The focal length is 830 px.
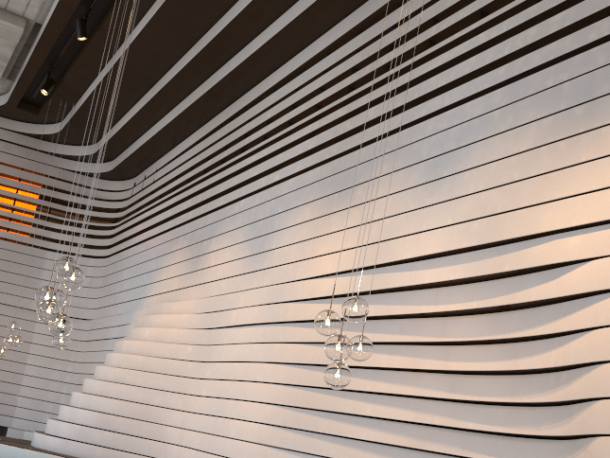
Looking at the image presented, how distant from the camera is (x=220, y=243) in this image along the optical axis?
9.14m

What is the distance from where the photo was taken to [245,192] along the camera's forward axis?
8.91 metres

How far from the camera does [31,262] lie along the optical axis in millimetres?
13923

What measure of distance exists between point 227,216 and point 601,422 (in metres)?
5.79

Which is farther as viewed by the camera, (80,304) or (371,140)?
(80,304)

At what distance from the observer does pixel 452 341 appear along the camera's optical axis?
547 cm

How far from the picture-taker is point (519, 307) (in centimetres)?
497

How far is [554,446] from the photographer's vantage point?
4.72 m

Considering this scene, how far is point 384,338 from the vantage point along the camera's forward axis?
608 centimetres

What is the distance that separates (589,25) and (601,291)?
1668 mm

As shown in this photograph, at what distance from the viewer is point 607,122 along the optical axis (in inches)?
178

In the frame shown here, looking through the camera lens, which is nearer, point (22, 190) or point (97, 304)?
point (97, 304)

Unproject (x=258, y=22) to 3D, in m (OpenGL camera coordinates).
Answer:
(-0.47, 2.07, -8.78)

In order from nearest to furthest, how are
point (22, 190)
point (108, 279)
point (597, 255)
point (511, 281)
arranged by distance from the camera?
point (597, 255)
point (511, 281)
point (108, 279)
point (22, 190)

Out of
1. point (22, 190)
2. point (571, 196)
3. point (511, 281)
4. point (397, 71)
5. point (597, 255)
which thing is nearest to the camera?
point (597, 255)

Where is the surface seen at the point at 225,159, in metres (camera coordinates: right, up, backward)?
(-0.96, 0.82, -10.21)

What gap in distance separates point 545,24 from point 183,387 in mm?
5251

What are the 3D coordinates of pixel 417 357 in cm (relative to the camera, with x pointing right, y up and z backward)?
(79, -90, -581)

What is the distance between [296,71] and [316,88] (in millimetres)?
661

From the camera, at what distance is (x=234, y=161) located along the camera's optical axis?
31.7ft

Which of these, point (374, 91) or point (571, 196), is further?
point (374, 91)

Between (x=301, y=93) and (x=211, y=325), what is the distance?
8.31ft

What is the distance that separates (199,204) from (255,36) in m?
2.25
